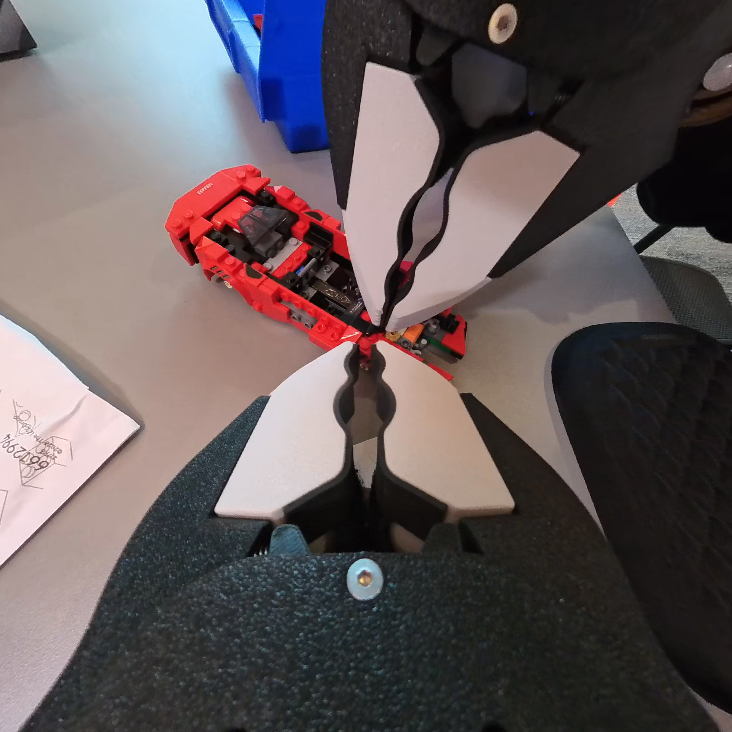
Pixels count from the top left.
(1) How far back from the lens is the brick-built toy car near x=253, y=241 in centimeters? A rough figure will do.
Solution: Approx. 16 centimeters.
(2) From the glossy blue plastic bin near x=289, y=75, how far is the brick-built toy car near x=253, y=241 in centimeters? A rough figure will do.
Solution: Approx. 12 centimeters.
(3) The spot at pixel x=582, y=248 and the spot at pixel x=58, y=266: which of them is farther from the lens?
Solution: The spot at pixel x=582, y=248.
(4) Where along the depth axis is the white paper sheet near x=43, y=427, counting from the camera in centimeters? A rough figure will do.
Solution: Approx. 13 centimeters.
